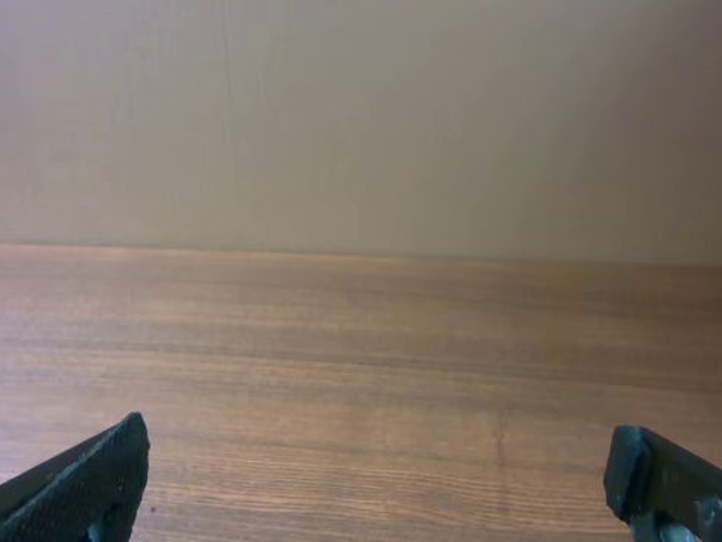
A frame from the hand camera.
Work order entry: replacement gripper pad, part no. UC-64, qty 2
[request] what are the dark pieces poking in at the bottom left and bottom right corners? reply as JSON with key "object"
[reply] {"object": "gripper fingers"}
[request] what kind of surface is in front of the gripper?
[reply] It's a brown wood-grain surface with nothing sitting on it.
[request] Estimate the camera's range to the spot at (292, 315). Roughly is fine.
[reply] Approximately 0.50 m.
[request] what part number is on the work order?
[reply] UC-64
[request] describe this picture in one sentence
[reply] Two dark gripper fingers are held open over an empty brown wood-grain surface, with a plain beige-grey backdrop behind it.
